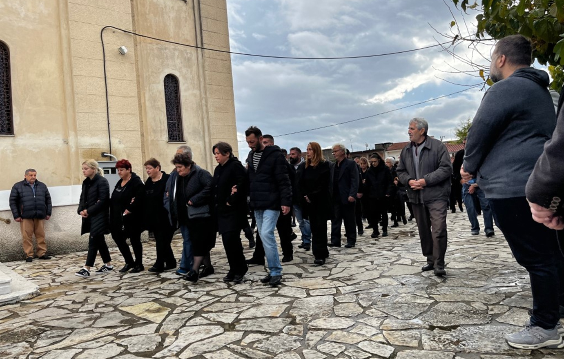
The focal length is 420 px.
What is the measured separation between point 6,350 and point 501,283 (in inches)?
208

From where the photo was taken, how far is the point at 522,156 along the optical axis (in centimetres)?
309

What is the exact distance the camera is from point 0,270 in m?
7.66

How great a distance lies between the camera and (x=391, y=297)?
4.74 m

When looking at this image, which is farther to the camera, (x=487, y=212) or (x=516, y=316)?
(x=487, y=212)

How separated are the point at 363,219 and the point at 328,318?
10528 millimetres

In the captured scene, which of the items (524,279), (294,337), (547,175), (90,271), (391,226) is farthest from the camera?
(391,226)

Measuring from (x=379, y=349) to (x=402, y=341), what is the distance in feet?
0.78

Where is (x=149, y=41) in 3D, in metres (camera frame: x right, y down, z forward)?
(-4.06, -4.21, 12.85)

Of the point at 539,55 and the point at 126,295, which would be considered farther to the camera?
the point at 126,295

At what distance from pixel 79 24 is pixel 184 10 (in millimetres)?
3496

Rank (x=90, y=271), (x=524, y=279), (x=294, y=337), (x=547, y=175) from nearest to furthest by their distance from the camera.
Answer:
(x=547, y=175) → (x=294, y=337) → (x=524, y=279) → (x=90, y=271)

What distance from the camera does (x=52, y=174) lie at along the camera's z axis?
35.9ft

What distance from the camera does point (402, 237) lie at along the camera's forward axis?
9544 millimetres

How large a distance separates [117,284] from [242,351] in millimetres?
3780

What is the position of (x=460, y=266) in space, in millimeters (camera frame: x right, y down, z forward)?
(2536, 1230, 5966)

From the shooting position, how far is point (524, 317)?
372 centimetres

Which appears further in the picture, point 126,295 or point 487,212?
point 487,212

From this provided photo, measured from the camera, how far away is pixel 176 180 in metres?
6.74

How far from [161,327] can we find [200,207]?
216 centimetres

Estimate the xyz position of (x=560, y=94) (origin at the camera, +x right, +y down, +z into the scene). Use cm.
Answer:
(124, -38, 187)

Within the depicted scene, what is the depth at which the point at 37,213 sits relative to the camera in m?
9.96

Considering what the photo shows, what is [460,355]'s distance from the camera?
3113 mm
